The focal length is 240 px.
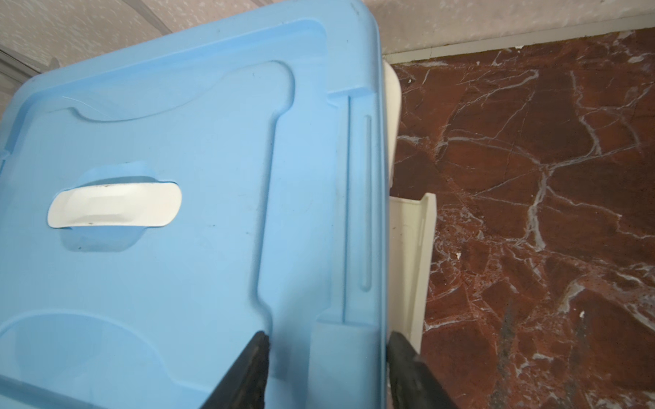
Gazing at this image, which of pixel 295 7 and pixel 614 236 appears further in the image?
pixel 614 236

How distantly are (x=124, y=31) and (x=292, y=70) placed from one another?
1.491 feet

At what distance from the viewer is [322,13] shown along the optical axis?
133 mm

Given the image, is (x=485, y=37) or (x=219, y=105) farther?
(x=485, y=37)

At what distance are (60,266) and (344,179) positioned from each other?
194 mm

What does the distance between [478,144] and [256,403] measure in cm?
30.4

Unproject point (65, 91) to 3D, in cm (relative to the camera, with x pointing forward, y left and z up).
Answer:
(21.5, 23.4, 9.5)

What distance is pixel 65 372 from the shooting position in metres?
0.136

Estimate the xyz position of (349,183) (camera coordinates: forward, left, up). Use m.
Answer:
(0.108, -0.010, 0.008)

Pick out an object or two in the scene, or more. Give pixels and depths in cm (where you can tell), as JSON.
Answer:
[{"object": "marble tabletop", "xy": [551, 209], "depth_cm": 24.3}, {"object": "white box", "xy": [411, 255]}, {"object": "blue lid", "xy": [195, 134], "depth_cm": 14.8}]

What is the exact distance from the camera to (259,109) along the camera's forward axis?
13.7 cm

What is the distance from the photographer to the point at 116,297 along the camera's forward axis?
5.36 inches

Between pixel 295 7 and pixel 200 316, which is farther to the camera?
pixel 295 7

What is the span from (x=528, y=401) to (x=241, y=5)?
523mm

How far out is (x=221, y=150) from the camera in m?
0.138

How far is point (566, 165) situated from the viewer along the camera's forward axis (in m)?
0.249

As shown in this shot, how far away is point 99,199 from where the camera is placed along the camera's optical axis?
0.161 metres

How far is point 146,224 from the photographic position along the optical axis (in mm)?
140
